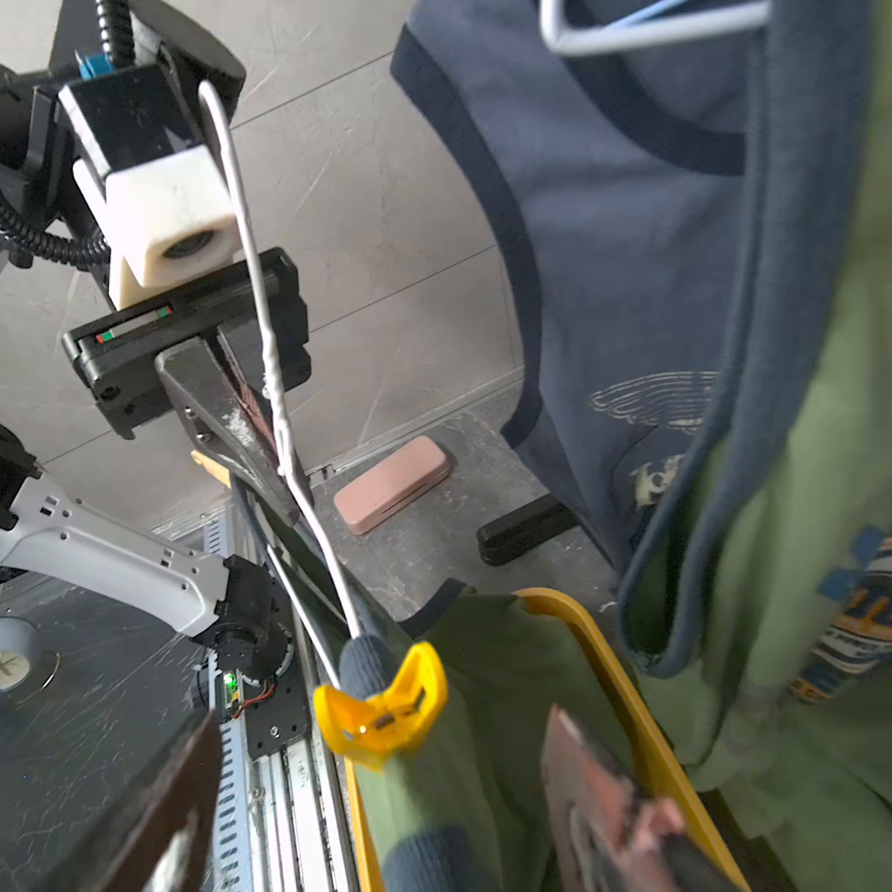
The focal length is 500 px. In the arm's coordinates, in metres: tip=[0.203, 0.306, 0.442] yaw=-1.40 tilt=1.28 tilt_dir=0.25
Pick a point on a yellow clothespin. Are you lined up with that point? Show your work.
Yellow clothespin: pixel (367, 729)
Spot straight below the gripper: (426, 780)
Error right in the picture: about -0.012 m
Error up in the picture: about 0.007 m
Picture right, in the arm's axes = (cos(yaw), sin(yaw)) = (cos(-1.40), sin(-1.40)) = (0.170, -0.985)
Picture up, in the arm's axes = (-sin(yaw), cos(yaw)) = (0.985, 0.170)
Move = error right * picture right + error up * picture up = -0.012 * (0.170, -0.985) + 0.007 * (0.985, 0.170) = (0.005, 0.013) m
New position = tip + move = (0.203, 0.306) + (0.005, 0.013) = (0.208, 0.319) m
Distance to move = sqrt(0.005^2 + 0.013^2) = 0.014 m
Lined up (within 0.02 m)? 0.014 < 0.02, so yes
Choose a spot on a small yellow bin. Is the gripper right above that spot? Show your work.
Small yellow bin: pixel (655, 763)
Spot straight below the gripper: (426, 780)
Error right in the picture: about 0.110 m
Error up in the picture: about 0.087 m
Picture right, in the arm's axes = (cos(yaw), sin(yaw)) = (cos(-1.40), sin(-1.40)) = (0.170, -0.985)
Picture up, in the arm's axes = (-sin(yaw), cos(yaw)) = (0.985, 0.170)
Move = error right * picture right + error up * picture up = 0.110 * (0.170, -0.985) + 0.087 * (0.985, 0.170) = (0.104, -0.094) m
New position = tip + move = (0.203, 0.306) + (0.104, -0.094) = (0.307, 0.212) m
Distance to move = sqrt(0.104^2 + (-0.094)^2) = 0.140 m
Lined up (within 0.02 m)? 0.140 >= 0.02, so no
